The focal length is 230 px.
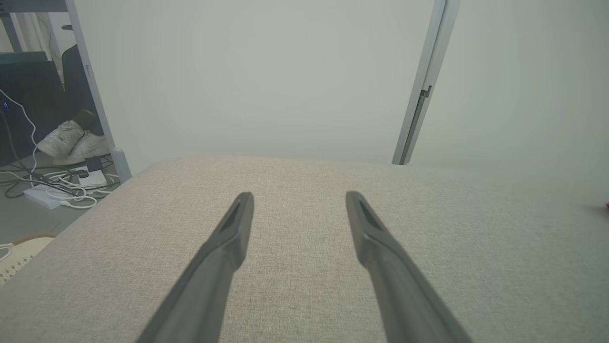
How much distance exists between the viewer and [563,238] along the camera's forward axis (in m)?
0.311

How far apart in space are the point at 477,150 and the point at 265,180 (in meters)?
0.808

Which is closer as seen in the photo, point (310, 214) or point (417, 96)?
point (310, 214)

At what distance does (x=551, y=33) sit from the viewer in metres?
0.629

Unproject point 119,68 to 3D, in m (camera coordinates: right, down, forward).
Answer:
(-0.571, -0.346, 0.676)

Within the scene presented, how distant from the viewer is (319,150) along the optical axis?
81.5 centimetres

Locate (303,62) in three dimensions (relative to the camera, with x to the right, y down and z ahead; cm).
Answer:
(-0.8, -35.6, 68.1)

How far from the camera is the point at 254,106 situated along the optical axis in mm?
740

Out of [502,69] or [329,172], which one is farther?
[502,69]

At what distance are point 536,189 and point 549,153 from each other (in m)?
0.561

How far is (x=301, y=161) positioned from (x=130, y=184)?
316 millimetres

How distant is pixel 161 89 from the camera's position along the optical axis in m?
0.709

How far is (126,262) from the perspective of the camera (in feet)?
0.786

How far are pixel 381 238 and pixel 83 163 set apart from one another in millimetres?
1558

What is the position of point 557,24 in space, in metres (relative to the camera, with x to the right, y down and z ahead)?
(0.731, -0.461, 0.616)

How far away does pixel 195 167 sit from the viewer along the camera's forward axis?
0.449 metres

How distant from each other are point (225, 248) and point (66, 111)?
1.577 metres

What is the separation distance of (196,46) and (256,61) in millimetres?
176

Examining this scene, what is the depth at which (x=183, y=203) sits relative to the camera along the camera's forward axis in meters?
0.336

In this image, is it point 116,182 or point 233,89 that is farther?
point 116,182

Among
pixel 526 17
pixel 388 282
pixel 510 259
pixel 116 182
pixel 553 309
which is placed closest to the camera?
pixel 388 282

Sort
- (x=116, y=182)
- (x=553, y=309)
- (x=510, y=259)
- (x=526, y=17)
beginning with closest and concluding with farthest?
(x=553, y=309)
(x=510, y=259)
(x=526, y=17)
(x=116, y=182)

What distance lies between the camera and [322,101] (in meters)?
0.734
